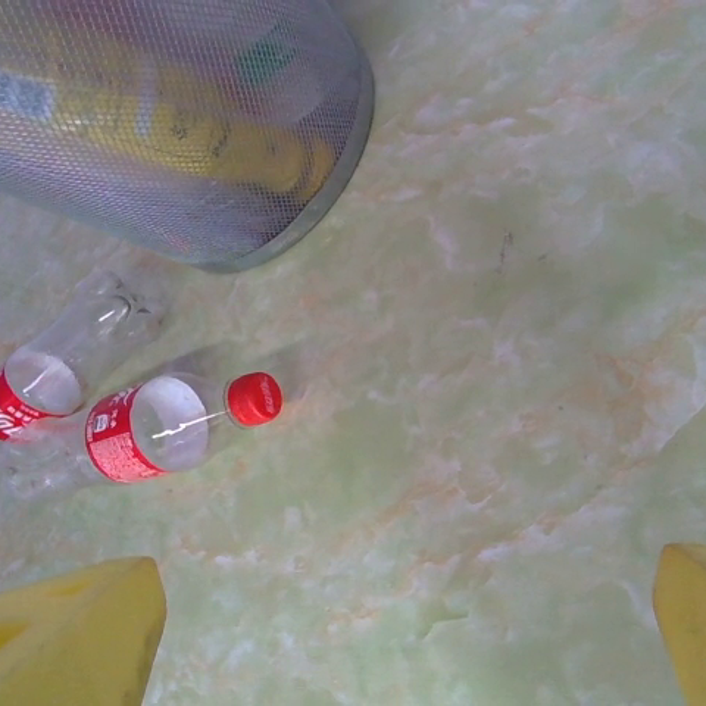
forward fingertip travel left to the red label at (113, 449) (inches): 8.8
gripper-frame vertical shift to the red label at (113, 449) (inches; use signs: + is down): 5.0
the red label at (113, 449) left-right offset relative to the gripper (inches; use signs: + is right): -6.9
